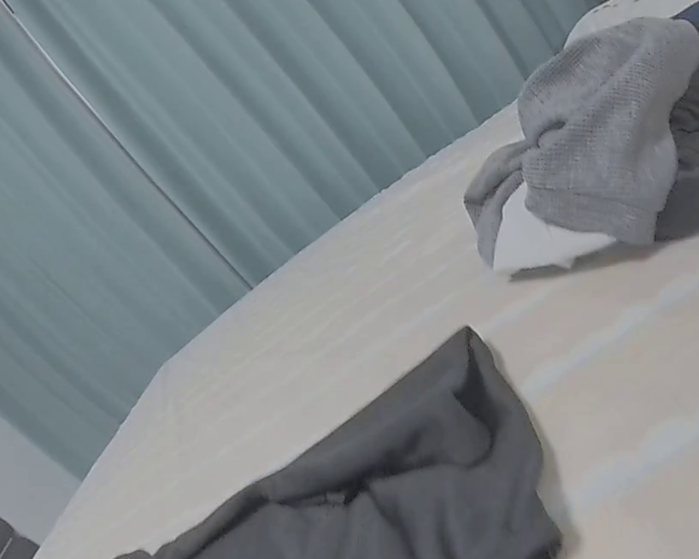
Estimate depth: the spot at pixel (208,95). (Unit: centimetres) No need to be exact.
146 centimetres
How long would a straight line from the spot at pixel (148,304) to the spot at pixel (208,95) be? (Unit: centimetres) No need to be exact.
83 centimetres
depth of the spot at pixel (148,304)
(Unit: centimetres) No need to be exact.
175 centimetres
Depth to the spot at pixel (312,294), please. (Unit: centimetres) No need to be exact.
73 centimetres
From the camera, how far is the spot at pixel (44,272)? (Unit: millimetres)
1739 millimetres
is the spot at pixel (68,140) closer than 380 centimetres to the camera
yes
